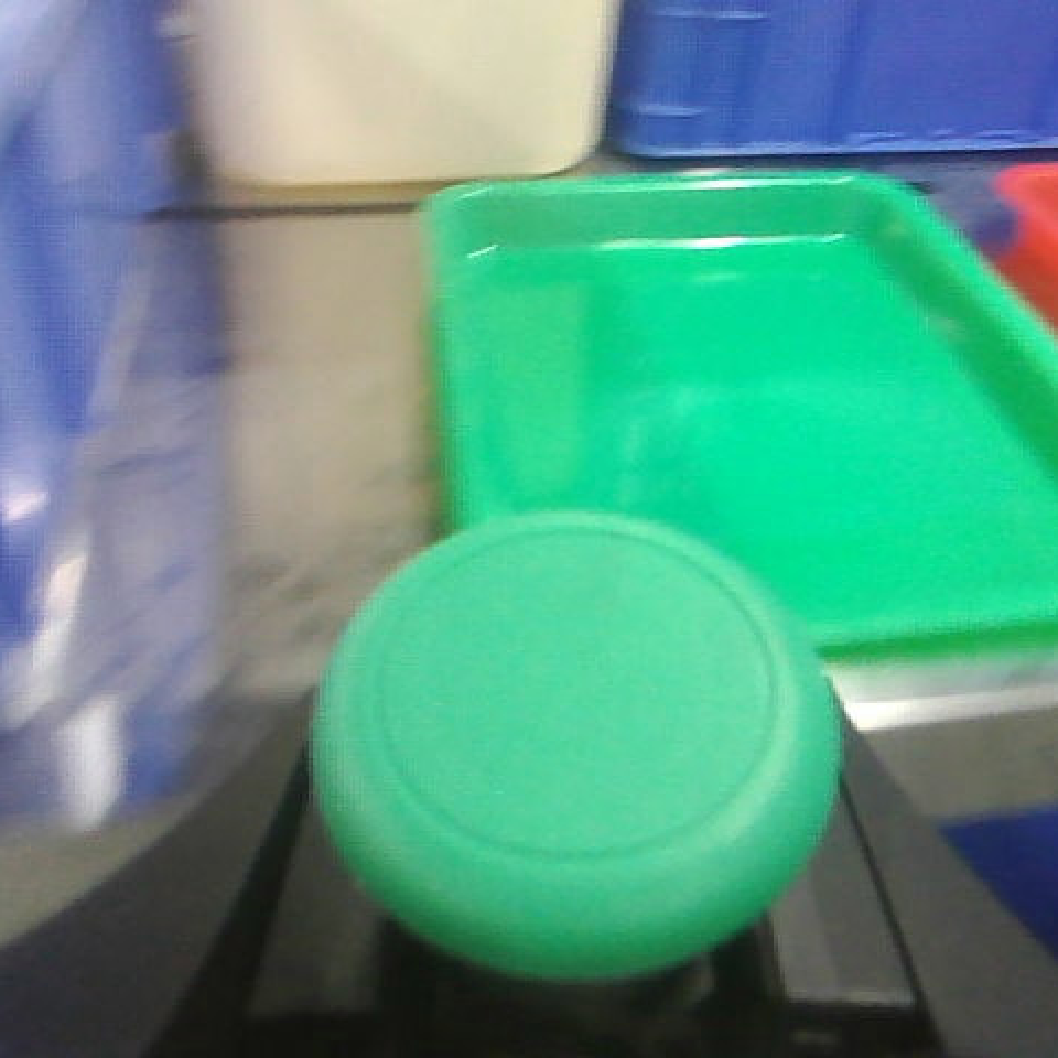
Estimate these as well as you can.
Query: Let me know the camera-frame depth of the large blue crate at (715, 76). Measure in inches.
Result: about 25.5 inches
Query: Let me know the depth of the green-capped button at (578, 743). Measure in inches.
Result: about 3.0 inches
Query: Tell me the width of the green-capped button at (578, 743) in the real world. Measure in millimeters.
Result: about 37 millimeters
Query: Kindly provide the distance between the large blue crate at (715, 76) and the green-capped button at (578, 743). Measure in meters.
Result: about 0.631 meters
